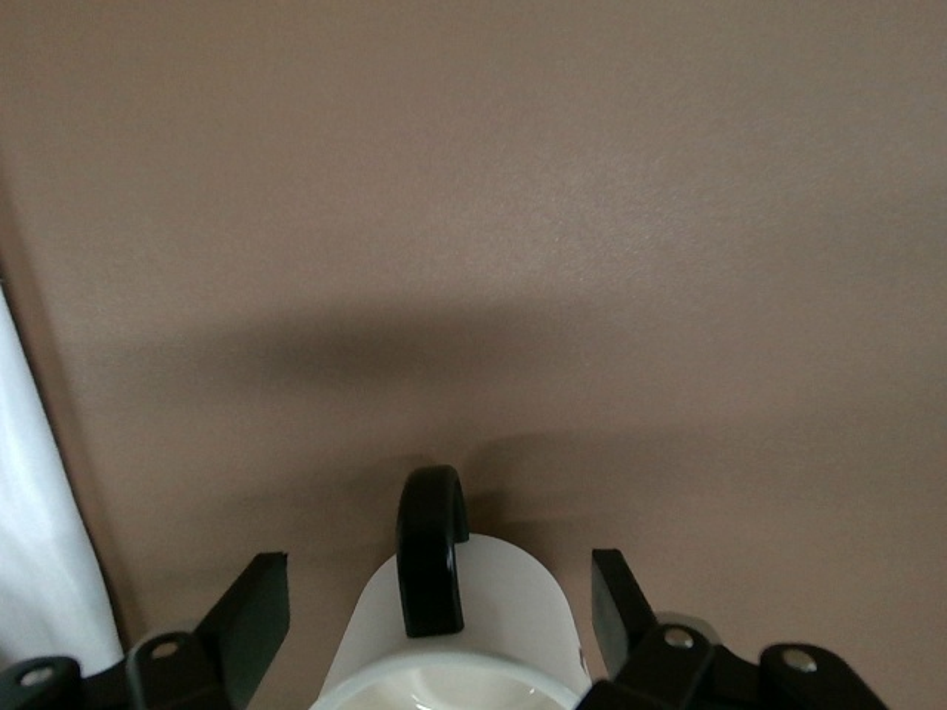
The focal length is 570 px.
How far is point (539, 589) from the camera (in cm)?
19.3
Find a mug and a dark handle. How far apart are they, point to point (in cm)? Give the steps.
Mug: pixel (462, 621), depth: about 15.9 cm
Dark handle: pixel (432, 511), depth: about 16.7 cm
Gap across the image: about 3.0 cm
Depth gap = 16.7 - 15.9 = 0.8 cm
Total distance = sqrt(gap across the image^2 + depth gap^2) = sqrt(3.0^2 + 0.8^2) = 3.1 cm
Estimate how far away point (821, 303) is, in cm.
21.6
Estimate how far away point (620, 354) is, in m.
0.219
